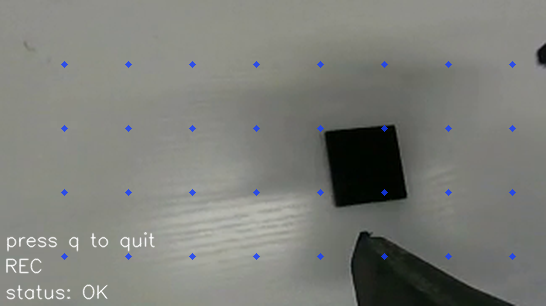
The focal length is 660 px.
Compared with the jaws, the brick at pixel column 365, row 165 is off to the right.
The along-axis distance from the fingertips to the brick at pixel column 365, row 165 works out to 18.5 cm.
